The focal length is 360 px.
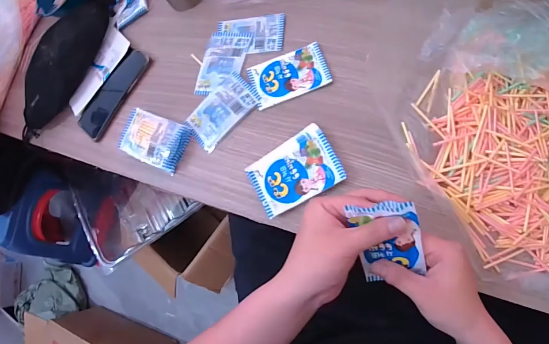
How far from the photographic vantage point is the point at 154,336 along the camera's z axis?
1.00 m

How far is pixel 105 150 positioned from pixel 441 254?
51.2 centimetres

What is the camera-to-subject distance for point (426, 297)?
0.979 feet

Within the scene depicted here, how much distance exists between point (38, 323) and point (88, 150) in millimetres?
767

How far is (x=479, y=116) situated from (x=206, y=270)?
695mm

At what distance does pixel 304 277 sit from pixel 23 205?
2.869ft

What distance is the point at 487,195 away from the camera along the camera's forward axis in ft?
1.19

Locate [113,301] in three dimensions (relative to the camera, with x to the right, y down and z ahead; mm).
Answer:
(-628, 461, 1188)

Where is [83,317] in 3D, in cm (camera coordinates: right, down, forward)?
(-68.3, 47.0, 103.3)

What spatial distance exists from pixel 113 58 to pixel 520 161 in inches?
25.19

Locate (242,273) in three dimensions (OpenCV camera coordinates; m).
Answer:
(-0.050, 0.151, 0.522)

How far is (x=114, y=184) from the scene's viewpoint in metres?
0.96

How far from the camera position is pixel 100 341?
0.90 m

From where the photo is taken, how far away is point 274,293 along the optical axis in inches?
12.44

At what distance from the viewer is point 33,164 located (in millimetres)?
748

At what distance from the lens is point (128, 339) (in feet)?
3.09

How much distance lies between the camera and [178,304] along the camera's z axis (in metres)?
1.11
